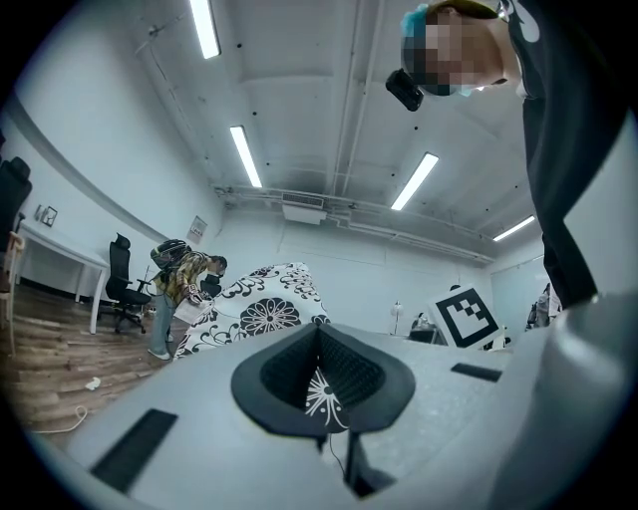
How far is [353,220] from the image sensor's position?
3.730 metres

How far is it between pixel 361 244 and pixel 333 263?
0.875 m

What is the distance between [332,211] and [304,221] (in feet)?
2.431

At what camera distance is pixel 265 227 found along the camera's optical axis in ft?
12.326

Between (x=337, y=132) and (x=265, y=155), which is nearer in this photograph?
(x=337, y=132)

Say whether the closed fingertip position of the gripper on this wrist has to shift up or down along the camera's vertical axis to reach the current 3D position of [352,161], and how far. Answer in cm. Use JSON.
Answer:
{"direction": "up", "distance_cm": 166.5}

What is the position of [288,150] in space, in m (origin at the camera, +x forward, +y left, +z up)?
(2.479, 0.548, 1.891)

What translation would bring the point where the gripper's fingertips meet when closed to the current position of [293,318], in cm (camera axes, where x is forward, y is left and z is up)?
(12.2, 4.8, -5.6)

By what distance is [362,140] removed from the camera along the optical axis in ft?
7.258

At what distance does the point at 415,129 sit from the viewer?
1805 mm

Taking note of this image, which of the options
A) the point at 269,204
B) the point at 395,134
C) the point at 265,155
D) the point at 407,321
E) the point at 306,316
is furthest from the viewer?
the point at 269,204

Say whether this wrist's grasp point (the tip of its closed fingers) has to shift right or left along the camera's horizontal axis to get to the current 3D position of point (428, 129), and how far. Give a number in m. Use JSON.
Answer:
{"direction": "right", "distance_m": 1.810}

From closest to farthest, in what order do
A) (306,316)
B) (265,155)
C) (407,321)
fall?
(306,316)
(265,155)
(407,321)

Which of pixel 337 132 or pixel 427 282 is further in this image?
pixel 427 282

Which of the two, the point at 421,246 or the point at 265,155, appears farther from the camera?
the point at 421,246

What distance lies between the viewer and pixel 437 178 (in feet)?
8.368

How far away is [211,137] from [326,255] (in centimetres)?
346.4

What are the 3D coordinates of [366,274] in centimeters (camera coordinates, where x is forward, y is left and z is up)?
(343.1, -114.4, -53.9)

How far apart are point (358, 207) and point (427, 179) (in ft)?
5.504

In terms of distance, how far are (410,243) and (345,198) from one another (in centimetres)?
202.4

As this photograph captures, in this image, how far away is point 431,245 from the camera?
3.297m

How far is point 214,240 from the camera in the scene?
3579 mm

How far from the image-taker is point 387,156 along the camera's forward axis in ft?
7.907

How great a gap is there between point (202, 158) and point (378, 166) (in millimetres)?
3434

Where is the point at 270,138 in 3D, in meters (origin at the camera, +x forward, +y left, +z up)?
(2.247, 0.842, 2.017)

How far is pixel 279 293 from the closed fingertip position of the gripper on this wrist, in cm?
17.6

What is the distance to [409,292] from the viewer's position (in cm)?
330.6
